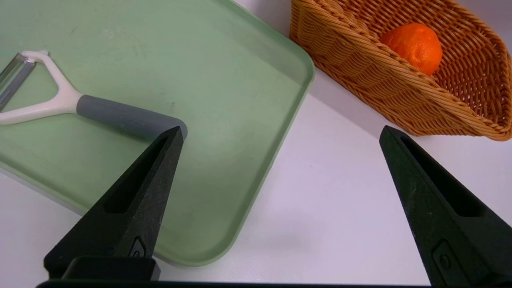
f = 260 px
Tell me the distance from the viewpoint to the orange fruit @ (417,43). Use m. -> 0.282
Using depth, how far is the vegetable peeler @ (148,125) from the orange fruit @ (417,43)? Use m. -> 0.289
